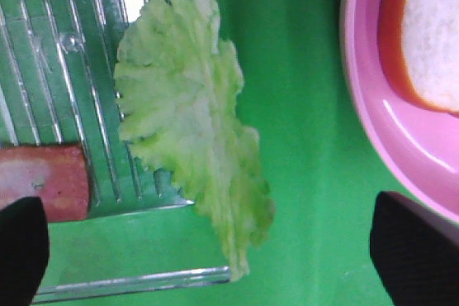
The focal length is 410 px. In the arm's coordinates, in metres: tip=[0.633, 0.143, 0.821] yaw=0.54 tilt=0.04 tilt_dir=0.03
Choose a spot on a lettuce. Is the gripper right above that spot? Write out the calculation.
Lettuce: pixel (179, 75)
Going straight down, the gripper lands at: (202, 132)
Offset right in the image ≈ -0.010 m
Offset up in the image ≈ 0.026 m
Image right, in the arm's axes = (cos(yaw), sin(yaw)) = (cos(0.54), sin(0.54)) = (0.858, 0.514)
Image up, in the arm's axes = (-sin(yaw), cos(yaw)) = (-0.514, 0.858)
Move = offset right × image right + offset up × image up = -0.010 × (0.858, 0.514) + 0.026 × (-0.514, 0.858) = (-0.022, 0.017) m
Target = tip + move = (0.633, 0.143) + (-0.022, 0.017) = (0.611, 0.160) m
Length of the move = √((-0.022)² + 0.017²) = 0.028 m
Lined up (within 0.02 m)? 0.028 ≥ 0.02, so no
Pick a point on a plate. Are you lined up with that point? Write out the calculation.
Plate: pixel (427, 148)
Going straight down, the gripper lands at: (202, 132)
Offset right in the image ≈ 0.108 m
Offset up in the image ≈ -0.011 m
Image right, in the arm's axes = (cos(yaw), sin(yaw)) = (cos(0.54), sin(0.54)) = (0.858, 0.514)
Image up, in the arm's axes = (-sin(yaw), cos(yaw)) = (-0.514, 0.858)
Move = offset right × image right + offset up × image up = 0.108 × (0.858, 0.514) + (-0.011) × (-0.514, 0.858) = (0.098, 0.046) m
Target = tip + move = (0.633, 0.143) + (0.098, 0.046) = (0.731, 0.189) m
Length of the move = √(0.098² + 0.046²) = 0.108 m
Lined up (within 0.02 m)? 0.108 ≥ 0.02, so no
